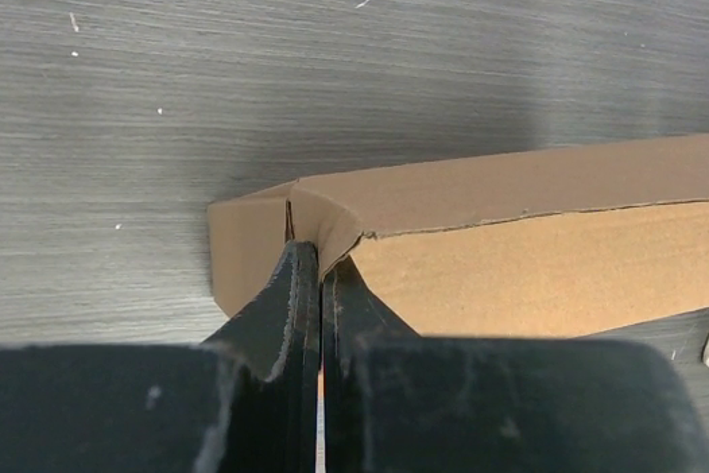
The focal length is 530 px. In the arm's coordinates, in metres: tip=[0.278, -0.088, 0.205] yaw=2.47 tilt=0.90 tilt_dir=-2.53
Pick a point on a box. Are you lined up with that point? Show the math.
Box: pixel (578, 240)
Spot straight below the gripper: (236, 220)
Gap right in the picture ~ 0.102 m
Gap up in the picture ~ -0.002 m
Picture right, in the arm's axes = (cos(yaw), sin(yaw)) = (cos(2.47), sin(2.47)) = (-0.783, 0.622)
Picture up, in the arm's axes = (-sin(yaw), cos(yaw)) = (-0.622, -0.783)
Move = gap right * picture right + gap up * picture up = 0.102 * (-0.783, 0.622) + (-0.002) * (-0.622, -0.783) = (-0.079, 0.065) m
Target = tip + move = (0.278, -0.088) + (-0.079, 0.065) = (0.199, -0.023) m
Distance to move = sqrt((-0.079)**2 + 0.065**2) = 0.102 m
Lined up (within 0.02 m)? 0.102 >= 0.02, so no
